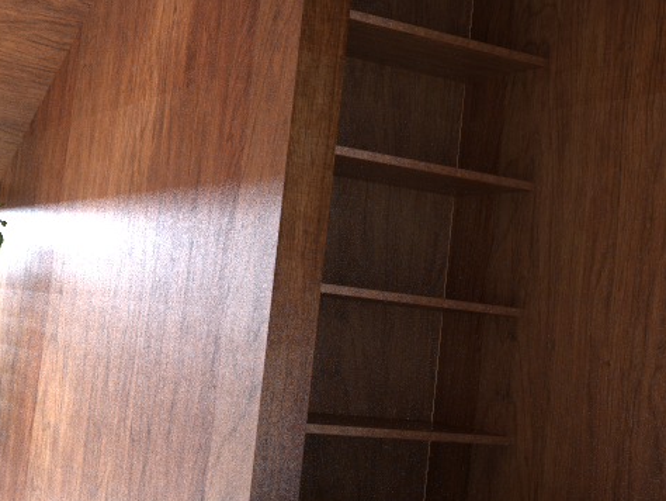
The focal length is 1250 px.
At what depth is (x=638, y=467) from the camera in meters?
3.24

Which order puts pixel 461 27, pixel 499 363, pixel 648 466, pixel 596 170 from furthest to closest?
pixel 461 27 → pixel 499 363 → pixel 596 170 → pixel 648 466

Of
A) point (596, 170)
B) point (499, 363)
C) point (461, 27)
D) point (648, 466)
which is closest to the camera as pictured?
point (648, 466)

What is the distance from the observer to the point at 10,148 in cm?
570

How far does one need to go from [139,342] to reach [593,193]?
5.08 feet

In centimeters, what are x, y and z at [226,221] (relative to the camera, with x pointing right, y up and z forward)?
(-31, 8, 360)

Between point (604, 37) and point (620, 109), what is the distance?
23 cm

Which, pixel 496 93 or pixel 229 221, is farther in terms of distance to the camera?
pixel 496 93

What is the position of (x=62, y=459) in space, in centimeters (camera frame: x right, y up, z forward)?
(-100, -77, 460)

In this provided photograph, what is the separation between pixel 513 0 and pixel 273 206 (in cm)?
116

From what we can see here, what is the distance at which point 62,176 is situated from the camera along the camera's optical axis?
5044mm

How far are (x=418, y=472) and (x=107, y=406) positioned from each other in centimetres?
109

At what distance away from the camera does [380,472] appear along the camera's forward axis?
3.96 meters

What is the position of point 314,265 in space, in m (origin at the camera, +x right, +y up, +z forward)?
(-0.05, -0.04, 3.36)

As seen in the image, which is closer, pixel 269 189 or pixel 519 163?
pixel 269 189

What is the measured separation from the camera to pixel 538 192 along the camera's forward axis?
3.72 meters

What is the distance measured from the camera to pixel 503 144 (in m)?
3.90

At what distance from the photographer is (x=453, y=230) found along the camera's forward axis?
4.08 metres

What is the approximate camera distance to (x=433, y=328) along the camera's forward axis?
13.3 feet

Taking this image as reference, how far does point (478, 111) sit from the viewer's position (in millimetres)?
4042

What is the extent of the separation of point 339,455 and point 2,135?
2.58 meters

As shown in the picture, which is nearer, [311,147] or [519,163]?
[311,147]

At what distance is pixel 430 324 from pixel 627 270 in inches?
33.9
